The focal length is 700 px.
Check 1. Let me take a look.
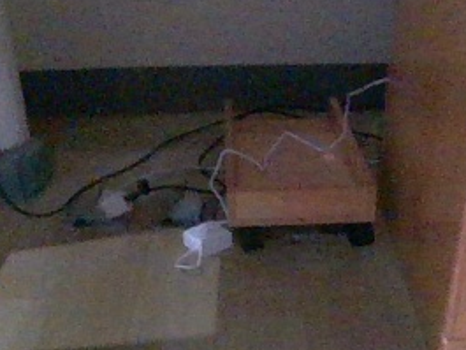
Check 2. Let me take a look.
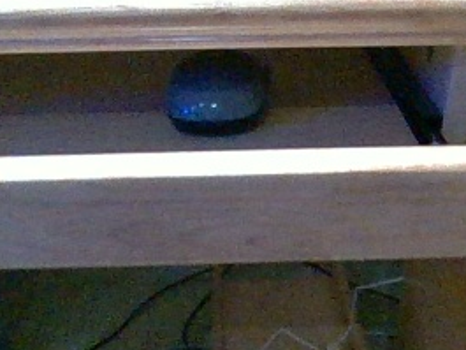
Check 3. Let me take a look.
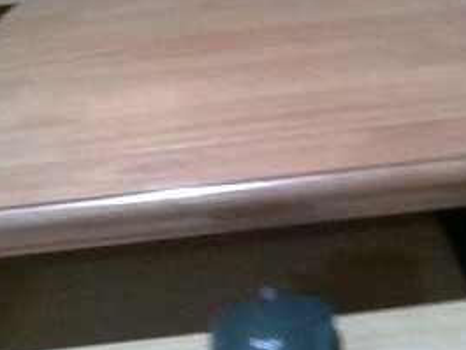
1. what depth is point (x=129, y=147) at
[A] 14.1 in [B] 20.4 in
A
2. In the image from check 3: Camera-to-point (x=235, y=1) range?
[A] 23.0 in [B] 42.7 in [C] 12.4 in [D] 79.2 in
A
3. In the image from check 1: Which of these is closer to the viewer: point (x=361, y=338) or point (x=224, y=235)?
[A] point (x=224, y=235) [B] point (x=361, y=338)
B
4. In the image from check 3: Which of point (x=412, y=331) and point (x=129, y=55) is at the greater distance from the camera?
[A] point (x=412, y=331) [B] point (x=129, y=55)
B
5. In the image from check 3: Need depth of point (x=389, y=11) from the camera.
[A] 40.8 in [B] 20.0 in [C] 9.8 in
B
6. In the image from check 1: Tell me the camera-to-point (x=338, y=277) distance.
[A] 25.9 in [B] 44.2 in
B
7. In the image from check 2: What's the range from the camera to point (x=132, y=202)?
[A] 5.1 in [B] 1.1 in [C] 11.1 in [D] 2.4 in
C
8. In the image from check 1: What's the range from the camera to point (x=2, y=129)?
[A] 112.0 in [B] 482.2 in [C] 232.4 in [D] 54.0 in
D
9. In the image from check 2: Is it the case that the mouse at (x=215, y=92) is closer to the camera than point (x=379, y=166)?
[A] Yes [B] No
B
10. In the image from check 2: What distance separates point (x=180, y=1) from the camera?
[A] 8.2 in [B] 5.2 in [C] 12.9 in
C
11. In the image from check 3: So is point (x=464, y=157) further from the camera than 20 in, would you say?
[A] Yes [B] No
B
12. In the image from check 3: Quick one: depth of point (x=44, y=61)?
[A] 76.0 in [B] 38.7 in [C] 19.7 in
C
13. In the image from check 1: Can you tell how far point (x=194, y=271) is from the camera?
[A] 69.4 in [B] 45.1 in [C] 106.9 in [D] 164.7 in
B
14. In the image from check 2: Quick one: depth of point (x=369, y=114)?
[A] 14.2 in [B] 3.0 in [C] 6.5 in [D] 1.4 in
A
